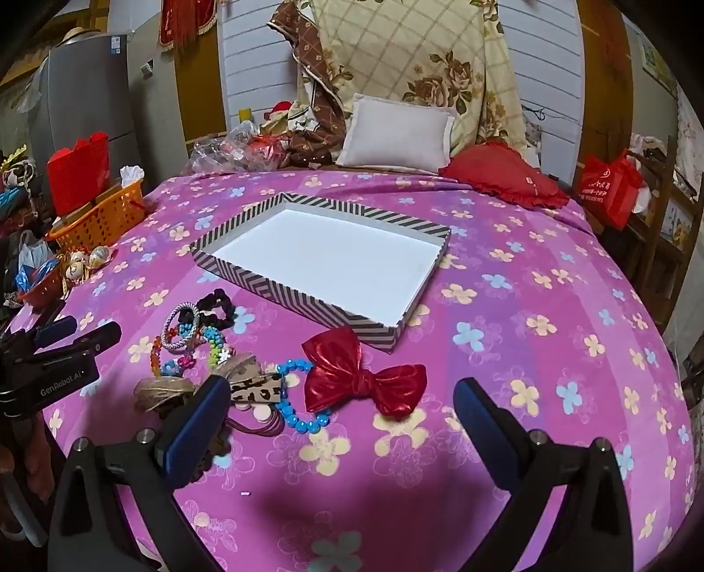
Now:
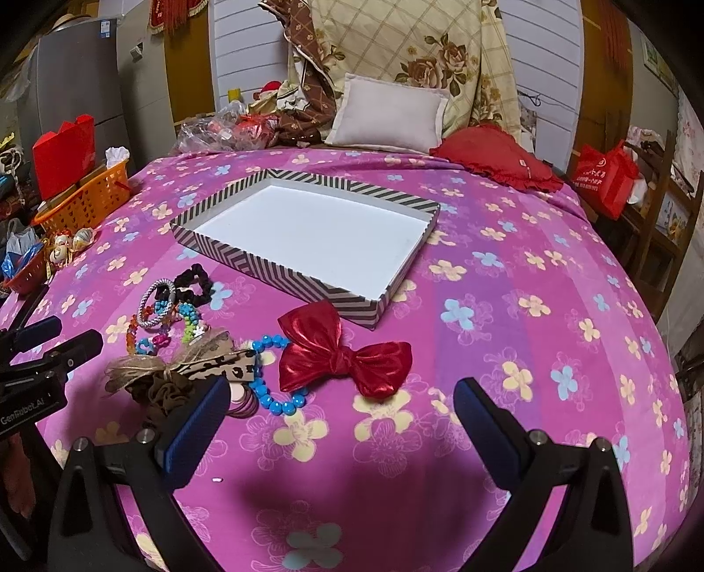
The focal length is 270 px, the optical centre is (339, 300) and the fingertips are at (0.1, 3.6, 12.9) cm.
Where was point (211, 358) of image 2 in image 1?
[239, 381]
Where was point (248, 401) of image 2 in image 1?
[274, 420]
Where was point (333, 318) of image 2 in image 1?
[353, 343]
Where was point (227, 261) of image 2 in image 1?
[249, 286]
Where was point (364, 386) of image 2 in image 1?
[383, 406]
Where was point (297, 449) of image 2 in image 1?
[321, 464]
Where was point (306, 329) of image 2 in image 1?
[328, 354]
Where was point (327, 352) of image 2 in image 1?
[349, 375]
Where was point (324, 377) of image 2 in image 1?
[347, 398]
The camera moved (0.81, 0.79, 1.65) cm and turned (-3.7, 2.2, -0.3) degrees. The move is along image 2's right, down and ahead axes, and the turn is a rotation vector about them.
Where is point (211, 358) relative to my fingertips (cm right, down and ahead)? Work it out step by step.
Match in image 1: (239, 381)
Lens distortion: too large to triangulate
Depth by eye ~ 18.3 cm
Right of the camera ~ -9.6 cm
Down from the camera ~ 4.3 cm
From the fingertips = (right, down, depth) - fingertips = (-9.6, 4.3, 18.3) - (0.1, 3.6, 12.9) = (-9.7, 0.7, 5.4) cm
If I closed now, would that point be between the fingertips? no
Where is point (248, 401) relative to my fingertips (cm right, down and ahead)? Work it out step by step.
Match in image 1: (274, 420)
Lens distortion: too large to triangulate
Depth by eye ~ 18.1 cm
Right of the camera ~ -6.7 cm
Down from the camera ~ 7.4 cm
From the fingertips = (right, down, depth) - fingertips = (-6.7, 7.4, 18.1) - (0.1, 3.6, 12.9) = (-6.8, 3.8, 5.2) cm
If I closed now, would that point be between the fingertips? no
